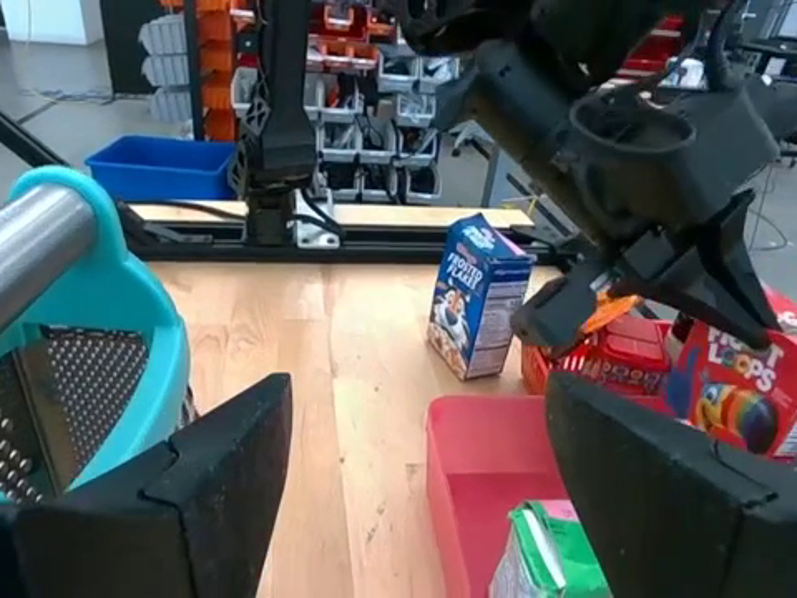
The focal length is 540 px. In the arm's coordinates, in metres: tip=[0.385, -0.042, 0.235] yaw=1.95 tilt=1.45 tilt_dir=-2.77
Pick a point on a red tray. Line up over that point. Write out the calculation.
Red tray: pixel (625, 351)
Going straight down, the gripper lands: below the image
Offset right in the image ≈ 0.188 m
Offset up in the image ≈ 0.240 m
Image right, in the arm's axes = (cos(yaw), sin(yaw)) = (cos(1.95), sin(1.95)) = (-0.370, 0.929)
Image up, in the arm's axes = (-sin(yaw), cos(yaw)) = (-0.929, -0.370)
Move = offset right × image right + offset up × image up = 0.188 × (-0.370, 0.929) + 0.240 × (-0.929, -0.370) = (-0.293, 0.086) m
Goal = tip + move = (0.385, -0.042) + (-0.293, 0.086) = (0.092, 0.044) m
Length of the move = √((-0.293)² + 0.086²) = 0.305 m
Lined up to begin with (within 0.02 m)? 0.305 ≥ 0.02, so no
